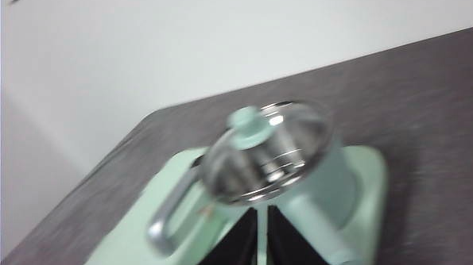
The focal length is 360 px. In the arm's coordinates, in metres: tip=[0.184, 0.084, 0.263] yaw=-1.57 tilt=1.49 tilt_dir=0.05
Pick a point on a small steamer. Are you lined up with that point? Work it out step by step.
Small steamer: at (275, 154)
Going straight down, the gripper lands: below the picture
Error right in the picture ≈ -0.042 m
Error up in the picture ≈ 0.253 m
Picture right, in the arm's axes = (cos(yaw), sin(yaw)) = (cos(-1.57), sin(-1.57)) = (0.001, -1.000)
Picture up, in the arm's axes = (-sin(yaw), cos(yaw)) = (1.000, 0.001)
Move = error right * picture right + error up * picture up = -0.042 * (0.001, -1.000) + 0.253 * (1.000, 0.001) = (0.253, 0.042) m
New position = tip + move = (0.184, 0.084) + (0.253, 0.042) = (0.437, 0.126) m
Length of the move = sqrt(0.253^2 + 0.042^2) = 0.256 m
Lined up (within 0.02 m)? 0.256 >= 0.02, so no
